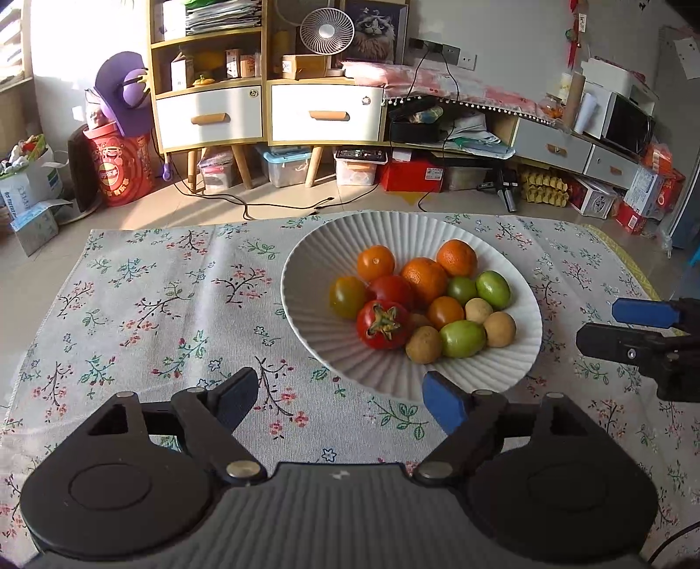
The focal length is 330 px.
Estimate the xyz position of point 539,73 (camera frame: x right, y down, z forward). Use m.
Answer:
(0.906, -1.028, 0.998)

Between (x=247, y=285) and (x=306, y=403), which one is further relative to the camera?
(x=247, y=285)

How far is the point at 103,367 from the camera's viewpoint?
0.21m

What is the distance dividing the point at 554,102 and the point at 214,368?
1629 mm

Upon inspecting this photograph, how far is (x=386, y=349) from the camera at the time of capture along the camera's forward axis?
0.21m

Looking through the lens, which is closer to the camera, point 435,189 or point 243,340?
point 243,340

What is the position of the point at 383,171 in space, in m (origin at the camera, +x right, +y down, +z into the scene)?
(0.159, -0.469, 1.124)

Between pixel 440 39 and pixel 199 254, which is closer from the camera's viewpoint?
pixel 199 254

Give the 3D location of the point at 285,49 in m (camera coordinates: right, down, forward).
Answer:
(-0.182, -0.843, 0.848)

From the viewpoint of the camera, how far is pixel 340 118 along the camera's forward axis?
91.9cm

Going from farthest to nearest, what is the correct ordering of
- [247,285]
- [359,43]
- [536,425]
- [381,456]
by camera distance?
[359,43] → [247,285] → [381,456] → [536,425]

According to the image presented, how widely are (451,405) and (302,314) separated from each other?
0.431 feet

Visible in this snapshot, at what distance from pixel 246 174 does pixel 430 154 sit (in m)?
0.67

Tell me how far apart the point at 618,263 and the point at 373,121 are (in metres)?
0.85

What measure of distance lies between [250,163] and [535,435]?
1.19m

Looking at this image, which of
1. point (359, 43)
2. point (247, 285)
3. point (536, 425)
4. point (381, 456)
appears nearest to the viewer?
point (536, 425)

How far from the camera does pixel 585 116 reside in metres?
0.93

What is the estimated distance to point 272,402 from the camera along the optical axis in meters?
0.21

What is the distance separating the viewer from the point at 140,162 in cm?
98.6

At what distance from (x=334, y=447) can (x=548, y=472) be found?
0.16m

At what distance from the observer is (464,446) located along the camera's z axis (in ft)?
0.22

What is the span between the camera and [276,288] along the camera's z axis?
28.5 centimetres

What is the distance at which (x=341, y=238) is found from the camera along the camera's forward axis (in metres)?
0.29
